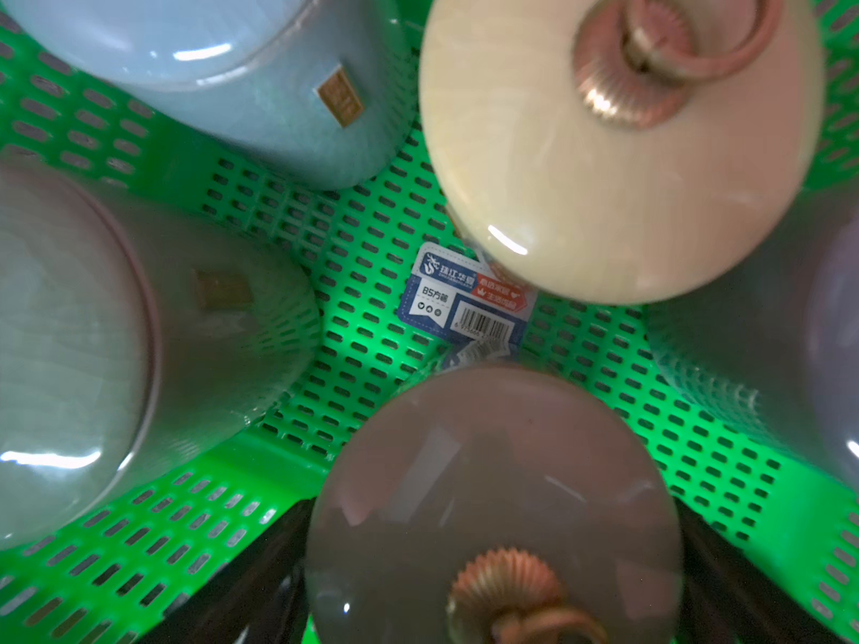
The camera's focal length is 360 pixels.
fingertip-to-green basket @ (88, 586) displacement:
Left: 11 centimeters, down: 2 centimeters and back: 0 centimeters
